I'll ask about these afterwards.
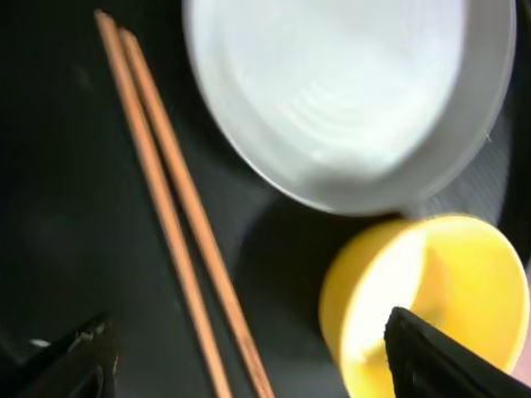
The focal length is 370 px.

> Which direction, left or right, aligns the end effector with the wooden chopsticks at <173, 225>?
Left
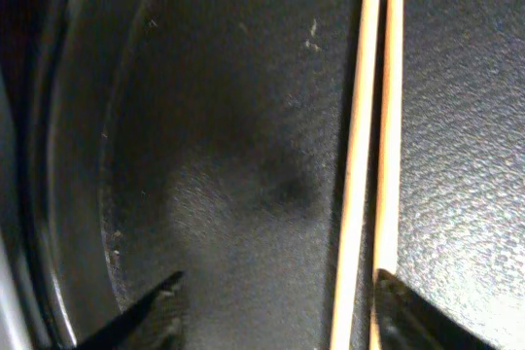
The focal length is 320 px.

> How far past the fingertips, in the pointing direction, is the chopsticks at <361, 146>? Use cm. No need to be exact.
3 centimetres
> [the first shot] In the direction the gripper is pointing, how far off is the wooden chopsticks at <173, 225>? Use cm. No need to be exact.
9 centimetres
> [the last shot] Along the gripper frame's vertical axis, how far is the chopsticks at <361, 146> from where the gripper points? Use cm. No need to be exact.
3 centimetres up
